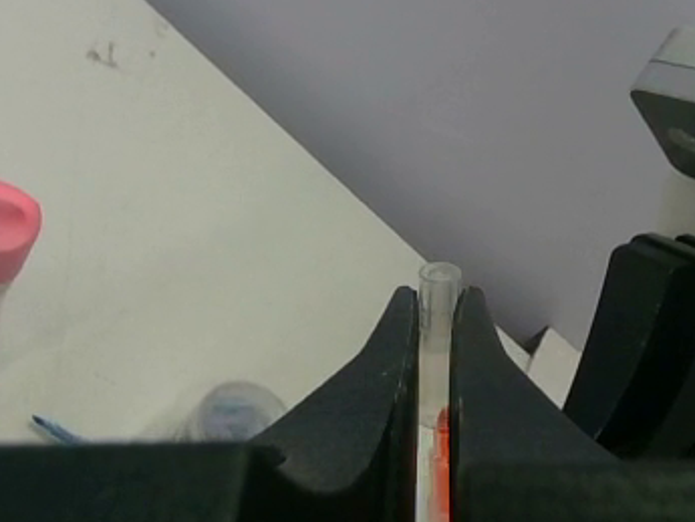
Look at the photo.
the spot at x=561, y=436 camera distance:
3in
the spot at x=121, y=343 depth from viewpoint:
20in
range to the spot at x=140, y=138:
25in
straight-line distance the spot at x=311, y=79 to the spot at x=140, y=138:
7in
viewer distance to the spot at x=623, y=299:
8in
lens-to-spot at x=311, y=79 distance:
30in
